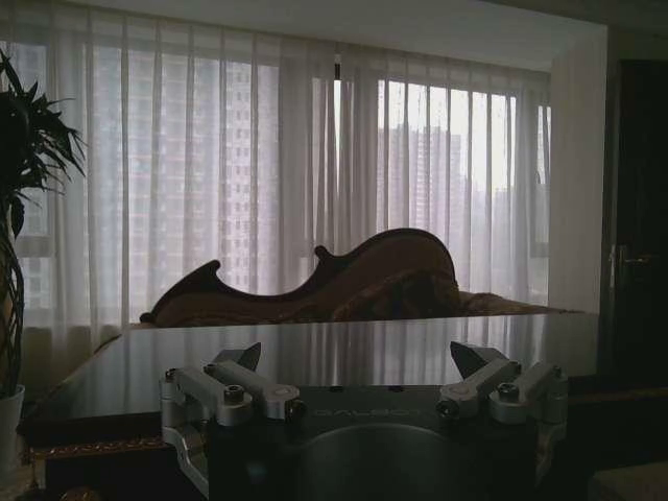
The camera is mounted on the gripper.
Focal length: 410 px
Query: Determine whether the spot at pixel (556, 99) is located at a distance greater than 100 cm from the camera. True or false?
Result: true
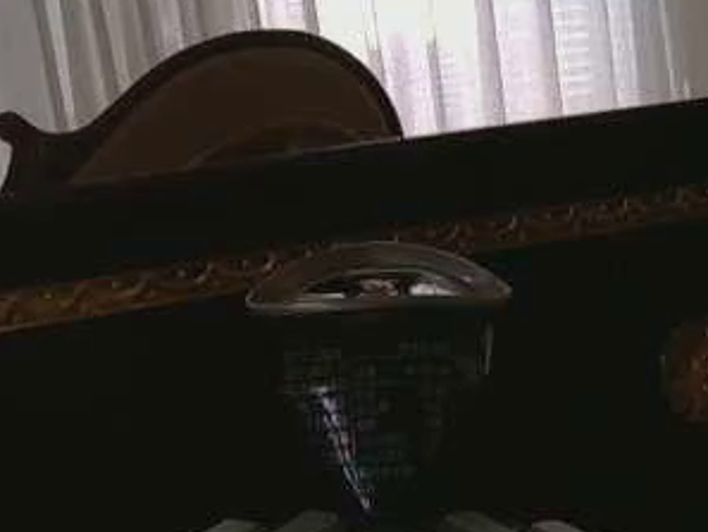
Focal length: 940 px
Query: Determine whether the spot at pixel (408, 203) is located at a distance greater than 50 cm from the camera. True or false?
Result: false
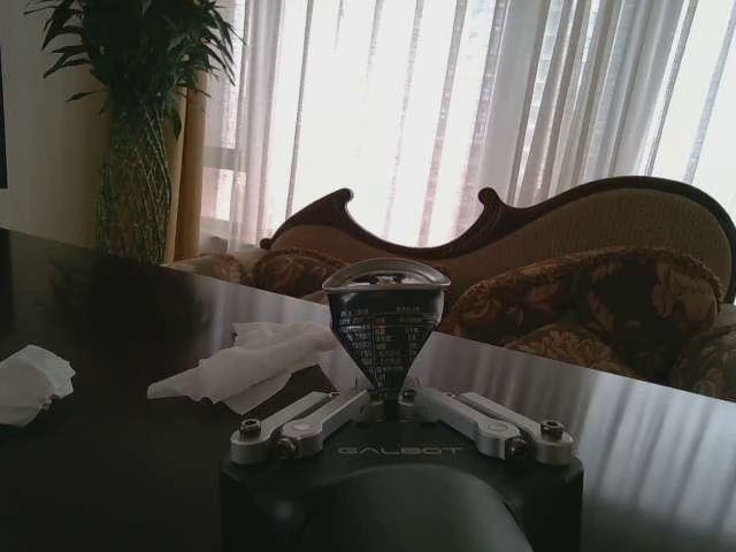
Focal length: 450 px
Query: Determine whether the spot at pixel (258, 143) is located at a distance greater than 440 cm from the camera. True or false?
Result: false
